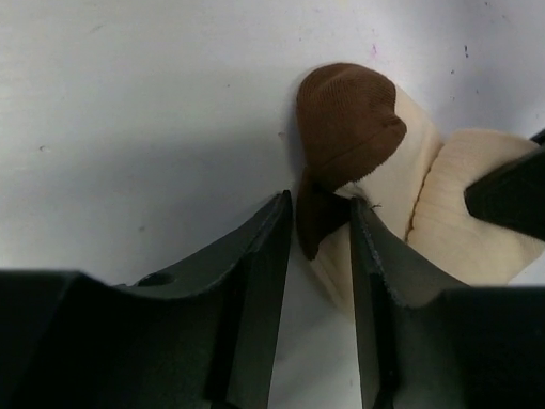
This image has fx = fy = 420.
[request] I want to know the distance between the gripper fingertips and the beige fabric at 480,253. A rough figure will do. Answer in a sentence.
[reply] The distance separating the beige fabric at 480,253 from the fingertips is 3 in.
